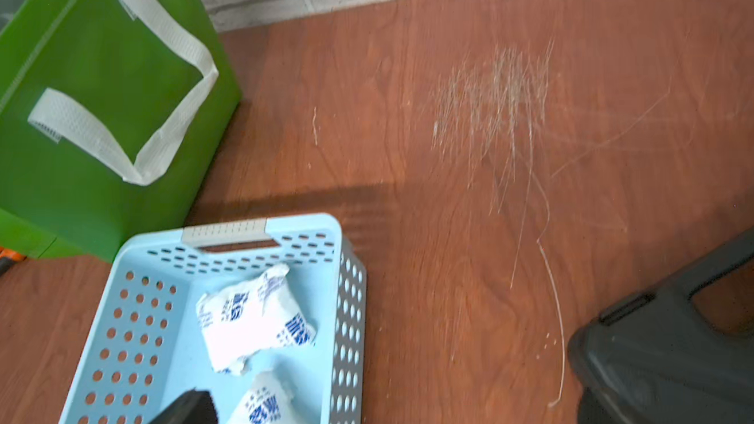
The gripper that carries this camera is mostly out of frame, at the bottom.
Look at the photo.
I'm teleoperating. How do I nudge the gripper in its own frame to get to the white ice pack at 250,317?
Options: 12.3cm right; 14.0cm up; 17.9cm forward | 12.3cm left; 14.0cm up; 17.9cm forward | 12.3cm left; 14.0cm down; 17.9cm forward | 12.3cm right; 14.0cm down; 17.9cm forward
12.3cm left; 14.0cm down; 17.9cm forward
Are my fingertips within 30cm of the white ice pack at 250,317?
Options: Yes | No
Yes
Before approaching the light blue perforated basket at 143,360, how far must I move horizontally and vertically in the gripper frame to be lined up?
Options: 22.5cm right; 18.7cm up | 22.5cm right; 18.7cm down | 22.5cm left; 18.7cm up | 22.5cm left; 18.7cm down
22.5cm left; 18.7cm down
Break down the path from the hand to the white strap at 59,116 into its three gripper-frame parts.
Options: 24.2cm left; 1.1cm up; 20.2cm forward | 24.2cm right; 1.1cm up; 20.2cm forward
24.2cm left; 1.1cm up; 20.2cm forward
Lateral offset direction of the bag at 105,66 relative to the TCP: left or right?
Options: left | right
left
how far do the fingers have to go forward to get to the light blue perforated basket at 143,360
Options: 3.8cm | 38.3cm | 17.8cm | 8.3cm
17.8cm
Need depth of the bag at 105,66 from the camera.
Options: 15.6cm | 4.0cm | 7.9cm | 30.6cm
30.6cm
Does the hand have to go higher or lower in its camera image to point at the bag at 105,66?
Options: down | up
up
